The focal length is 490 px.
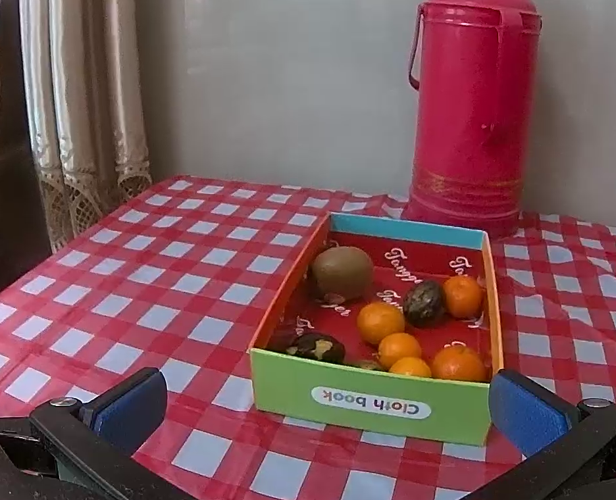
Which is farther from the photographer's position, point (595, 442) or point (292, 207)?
point (292, 207)

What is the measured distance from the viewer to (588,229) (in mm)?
609

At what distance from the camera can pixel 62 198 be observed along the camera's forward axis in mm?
743

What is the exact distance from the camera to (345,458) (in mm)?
298

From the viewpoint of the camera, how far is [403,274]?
1.657 feet

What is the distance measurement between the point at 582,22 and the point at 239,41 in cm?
51.0

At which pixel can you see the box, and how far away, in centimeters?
[374,395], 29.9 centimeters

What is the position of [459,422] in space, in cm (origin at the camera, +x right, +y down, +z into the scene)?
(9.7, 11.1, 29.3)

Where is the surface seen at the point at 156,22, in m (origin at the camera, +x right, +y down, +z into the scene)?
(-0.258, -0.383, 0.739)

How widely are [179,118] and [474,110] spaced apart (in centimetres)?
50.2

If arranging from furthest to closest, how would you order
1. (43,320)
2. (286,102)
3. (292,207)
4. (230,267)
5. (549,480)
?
(286,102) → (292,207) → (230,267) → (43,320) → (549,480)

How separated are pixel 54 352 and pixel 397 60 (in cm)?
56.9

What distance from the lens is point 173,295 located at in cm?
46.9

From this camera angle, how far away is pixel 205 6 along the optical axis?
704 millimetres

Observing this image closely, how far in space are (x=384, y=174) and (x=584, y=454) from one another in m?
0.68

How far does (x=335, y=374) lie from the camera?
29.9cm

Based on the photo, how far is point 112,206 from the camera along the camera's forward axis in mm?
787

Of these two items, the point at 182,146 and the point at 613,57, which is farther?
the point at 182,146
